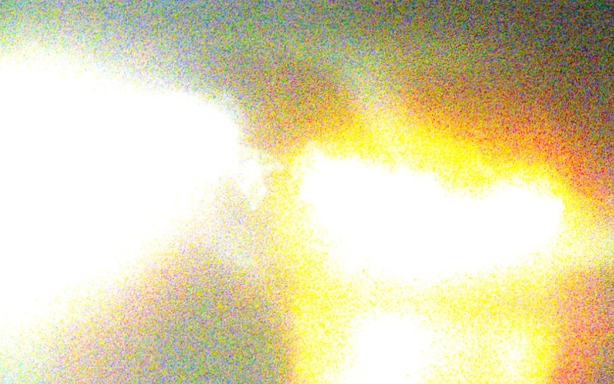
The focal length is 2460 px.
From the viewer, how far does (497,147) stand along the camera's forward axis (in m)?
25.0

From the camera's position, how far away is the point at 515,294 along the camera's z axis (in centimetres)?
2499

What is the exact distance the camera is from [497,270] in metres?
25.0

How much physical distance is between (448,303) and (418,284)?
0.35 m

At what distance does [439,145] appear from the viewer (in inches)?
985

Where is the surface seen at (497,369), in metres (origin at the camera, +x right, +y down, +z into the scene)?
(1.92, 1.77, 24.85)

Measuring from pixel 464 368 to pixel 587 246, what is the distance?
175 centimetres

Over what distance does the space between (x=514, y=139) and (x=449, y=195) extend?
868 millimetres

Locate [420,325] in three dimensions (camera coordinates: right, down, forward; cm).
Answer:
(114, 134, 2495)

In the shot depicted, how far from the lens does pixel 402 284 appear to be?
2498 cm

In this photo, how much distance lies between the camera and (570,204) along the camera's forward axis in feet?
82.0

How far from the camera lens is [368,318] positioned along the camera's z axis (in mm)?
24852

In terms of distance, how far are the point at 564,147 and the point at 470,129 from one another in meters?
0.96

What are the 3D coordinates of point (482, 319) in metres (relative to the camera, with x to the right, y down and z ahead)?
(1.77, 1.28, 24.94)

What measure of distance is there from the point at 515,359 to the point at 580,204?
5.54ft

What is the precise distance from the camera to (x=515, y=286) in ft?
82.0

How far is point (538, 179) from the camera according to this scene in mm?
25073

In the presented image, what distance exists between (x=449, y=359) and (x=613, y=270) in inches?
74.2
